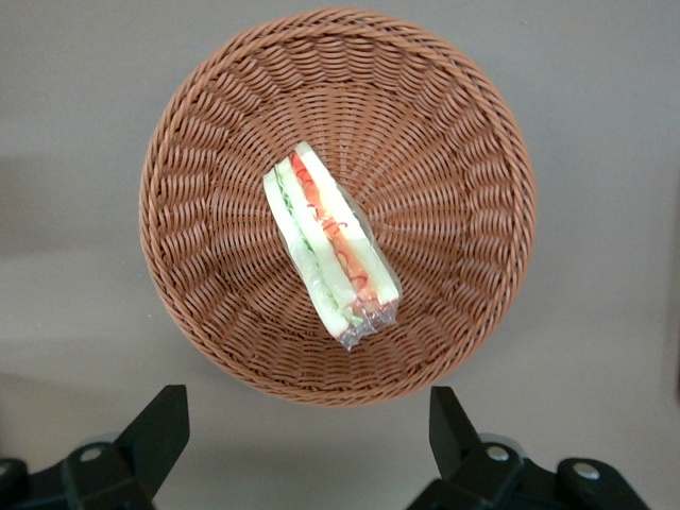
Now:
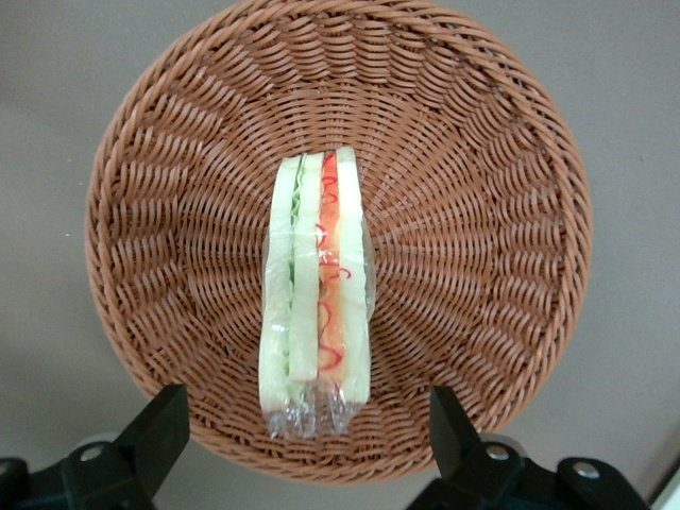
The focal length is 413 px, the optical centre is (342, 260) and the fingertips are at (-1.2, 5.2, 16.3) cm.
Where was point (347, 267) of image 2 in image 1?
[342, 220]
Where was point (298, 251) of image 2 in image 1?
[304, 229]
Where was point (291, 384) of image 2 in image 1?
[343, 311]
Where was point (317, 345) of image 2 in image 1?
[347, 279]
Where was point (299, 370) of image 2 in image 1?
[341, 297]
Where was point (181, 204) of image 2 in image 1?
[212, 249]
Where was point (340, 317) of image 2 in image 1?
[352, 252]
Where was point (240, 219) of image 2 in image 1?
[258, 236]
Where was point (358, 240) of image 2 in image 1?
[340, 199]
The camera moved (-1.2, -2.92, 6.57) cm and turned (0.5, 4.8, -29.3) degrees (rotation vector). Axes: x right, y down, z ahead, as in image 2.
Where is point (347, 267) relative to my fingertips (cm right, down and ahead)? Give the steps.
In image 1: (342, 220)
Lens distortion: small
Without the rotation = (342, 220) rotated by (-0.5, -4.8, 29.3) degrees = (328, 220)
Disparity in y = 220 - 267 = -47 px
Pixels from centre = 220 - 260 = -40 px
Depth = (focal length * move down - pixels from centre * move ahead) / disparity = (413 * (-2.92) - (-40) * 6.57) / (-47) = (-1205.96 - (-262.8)) / (-47) = -943.16 / (-47) = 20.1 cm
Right of the camera = (x - centre x) * depth / focal length = (347 - 342) * 20.1 / 413 = 0.2 cm
Down from the camera = (y - centre y) * depth / focal length = (267 - 260) * 20.1 / 413 = 0.3 cm
Offset = (right, down, depth) - fingertips = (0.2, 0.3, 20.1) - (-1.2, 5.2, 16.3) = (1.4, -4.9, 3.8) cm
Between the fingers? no
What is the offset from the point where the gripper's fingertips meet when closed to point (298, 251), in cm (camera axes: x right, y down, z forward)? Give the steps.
In image 1: (304, 229)
Lens distortion: small
Without the rotation = (304, 229) rotated by (-0.5, -4.8, 29.3) degrees = (290, 209)
Disparity in y = 209 - 251 = -42 px
Pixels from centre = 209 - 260 = -51 px
Depth = (focal length * move down - pixels from centre * move ahead) / disparity = (413 * (-2.92) - (-51) * 6.57) / (-42) = (-1205.96 - (-335.07)) / (-42) = -870.89 / (-42) = 20.7 cm
Right of the camera = (x - centre x) * depth / focal length = (298 - 342) * 20.7 / 413 = -2.2 cm
Down from the camera = (y - centre y) * depth / focal length = (251 - 260) * 20.7 / 413 = -0.5 cm
Offset = (right, down, depth) - fingertips = (-2.2, -0.5, 20.7) - (-1.2, 5.2, 16.3) = (-1.0, -5.7, 4.4) cm
Between the fingers? no
